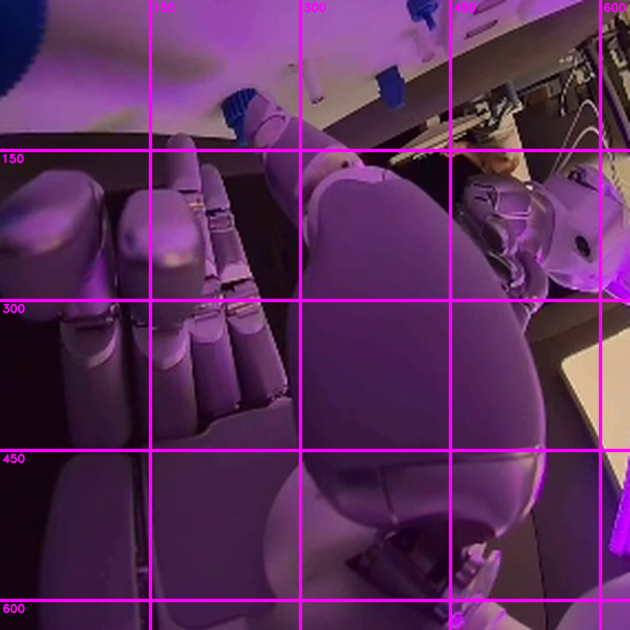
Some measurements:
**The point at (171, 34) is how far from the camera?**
2.9 in

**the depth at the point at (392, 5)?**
4.2 in

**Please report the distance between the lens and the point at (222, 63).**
4.1 in

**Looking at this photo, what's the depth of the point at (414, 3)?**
3.7 in

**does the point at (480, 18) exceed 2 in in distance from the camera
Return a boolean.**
true

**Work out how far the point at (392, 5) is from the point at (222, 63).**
3.4 in

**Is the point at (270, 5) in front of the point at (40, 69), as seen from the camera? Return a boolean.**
false

